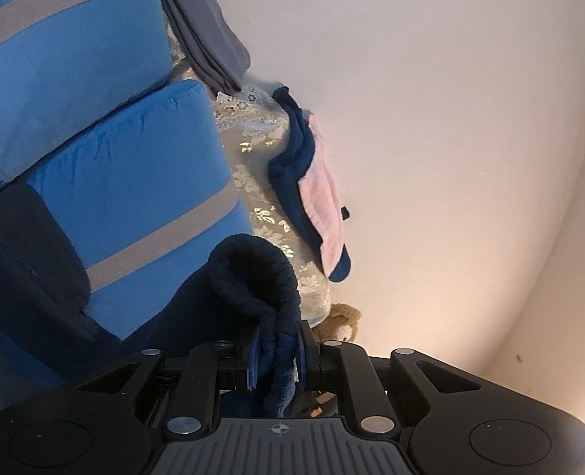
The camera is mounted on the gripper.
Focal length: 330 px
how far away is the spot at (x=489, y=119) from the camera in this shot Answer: Roughly 83.7 cm.
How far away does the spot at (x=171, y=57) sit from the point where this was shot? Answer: Roughly 37.9 cm.
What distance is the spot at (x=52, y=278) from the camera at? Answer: Roughly 32.9 cm.
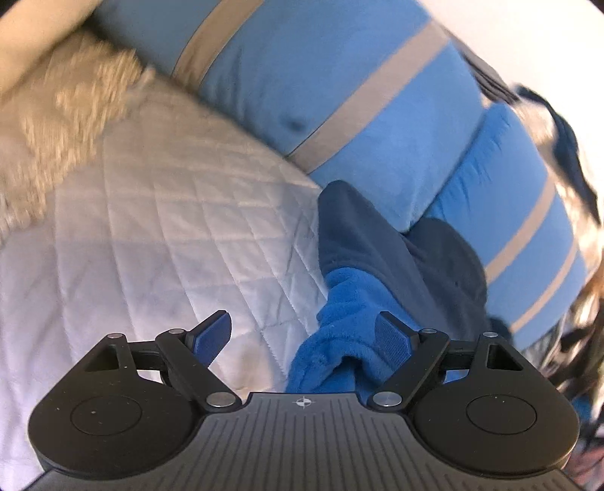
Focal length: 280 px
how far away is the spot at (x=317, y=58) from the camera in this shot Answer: Roughly 26.3 cm.
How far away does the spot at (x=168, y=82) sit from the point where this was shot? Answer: Roughly 27.8 cm.
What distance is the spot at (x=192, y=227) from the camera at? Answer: Roughly 21.7 cm.
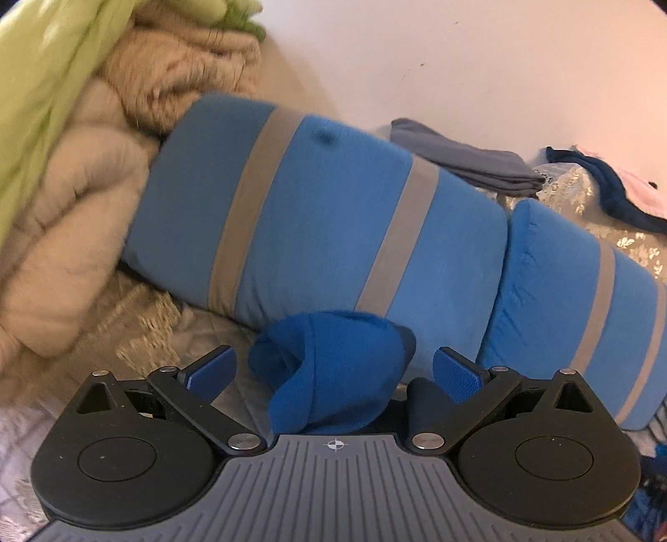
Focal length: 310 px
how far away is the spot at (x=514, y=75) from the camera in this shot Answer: Roughly 53.3 cm.
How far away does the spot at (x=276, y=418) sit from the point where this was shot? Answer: Roughly 23.9 cm.
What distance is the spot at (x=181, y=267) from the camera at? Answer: Roughly 36.9 cm.
